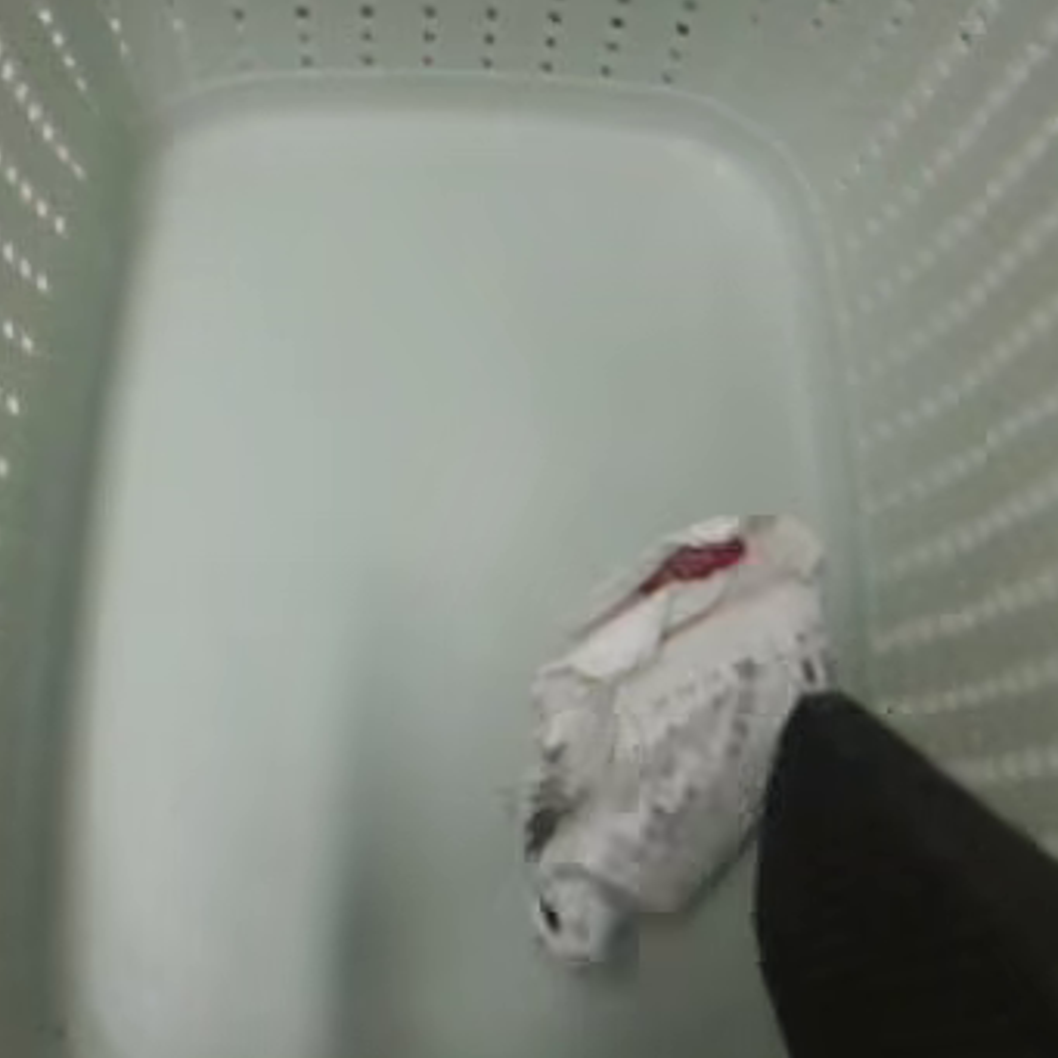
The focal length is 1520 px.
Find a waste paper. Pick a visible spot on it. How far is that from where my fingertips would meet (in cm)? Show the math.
Where the fingertips would meet: at (383, 827), depth: about 12.1 cm
Waste paper: at (668, 733), depth: about 21.7 cm
Forward = object depth - fingertip depth = 21.7 - 12.1 = 9.6 cm
Right of the fingertips: about 4.0 cm
Down from the fingertips: about 0.7 cm
Distance = sqrt(forward^2 + right^2 + down^2) = sqrt(9.6^2 + 4.0^2 + 0.7^2) = 10.4 cm
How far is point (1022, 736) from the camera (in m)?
0.19
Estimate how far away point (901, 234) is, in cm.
22.5
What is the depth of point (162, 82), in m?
0.25
